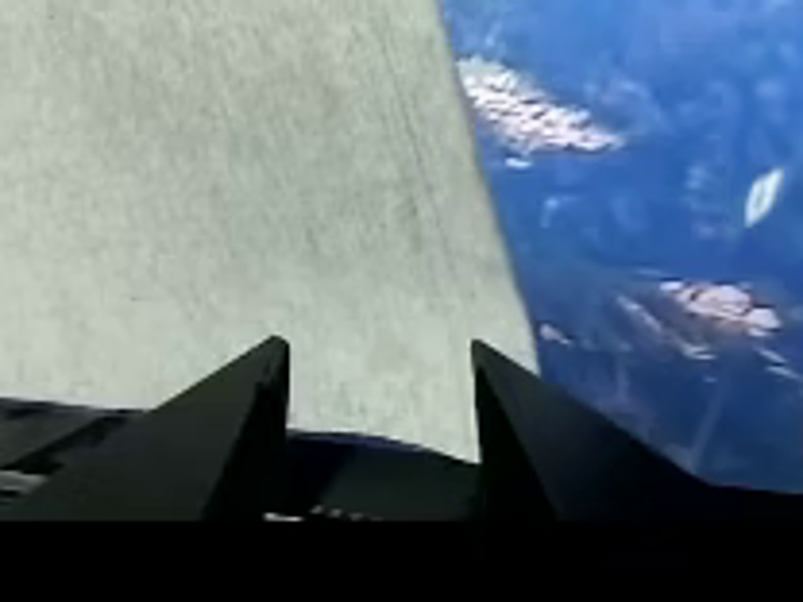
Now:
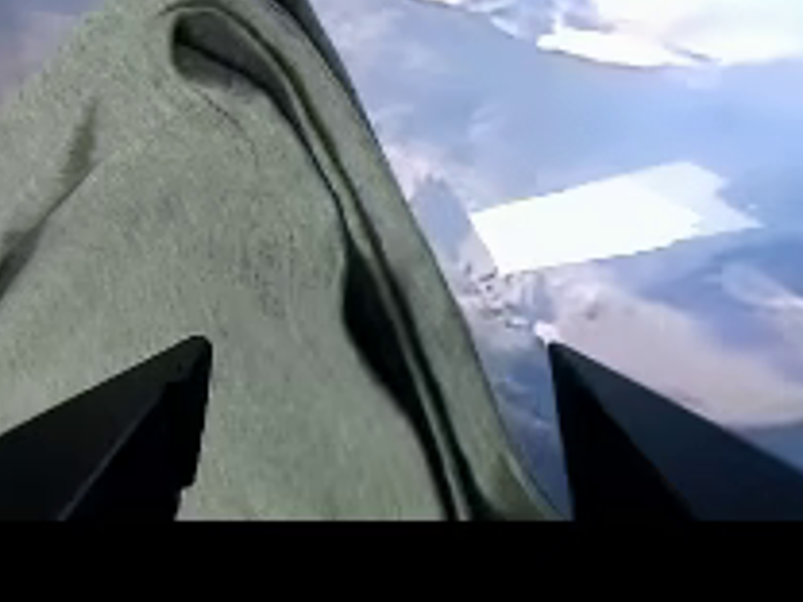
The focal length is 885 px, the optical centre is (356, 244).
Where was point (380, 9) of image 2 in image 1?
out of view
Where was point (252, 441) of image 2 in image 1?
out of view
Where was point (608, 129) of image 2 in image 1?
out of view
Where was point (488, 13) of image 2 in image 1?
out of view
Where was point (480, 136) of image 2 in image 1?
out of view
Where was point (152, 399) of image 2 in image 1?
on the gripper
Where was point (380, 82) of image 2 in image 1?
out of view
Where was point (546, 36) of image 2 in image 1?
out of view
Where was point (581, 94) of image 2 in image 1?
out of view
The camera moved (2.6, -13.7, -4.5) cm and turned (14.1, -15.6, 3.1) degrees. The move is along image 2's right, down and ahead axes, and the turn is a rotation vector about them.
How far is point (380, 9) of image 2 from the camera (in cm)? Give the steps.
In image 1: out of view, so can't triangulate
Depth: about 23.3 cm
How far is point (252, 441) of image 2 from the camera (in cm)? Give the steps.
In image 1: out of view, so can't triangulate
Depth: about 30.1 cm
